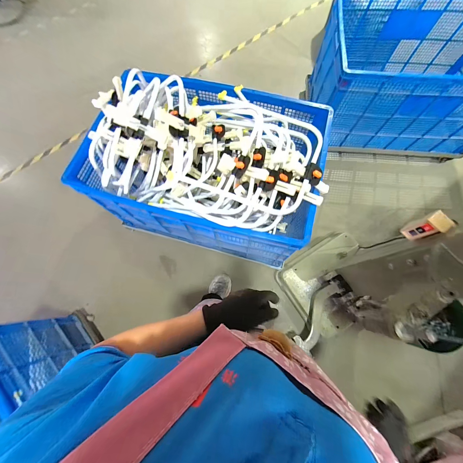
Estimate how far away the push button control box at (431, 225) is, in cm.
60.7
